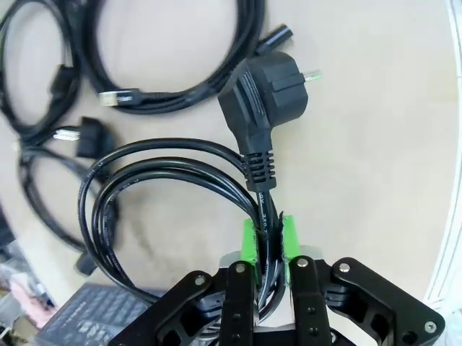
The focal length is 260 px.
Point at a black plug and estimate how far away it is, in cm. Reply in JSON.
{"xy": [263, 95], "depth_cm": 11.4}
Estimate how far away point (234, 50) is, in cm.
17.7
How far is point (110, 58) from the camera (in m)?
0.199
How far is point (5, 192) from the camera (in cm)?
28.5
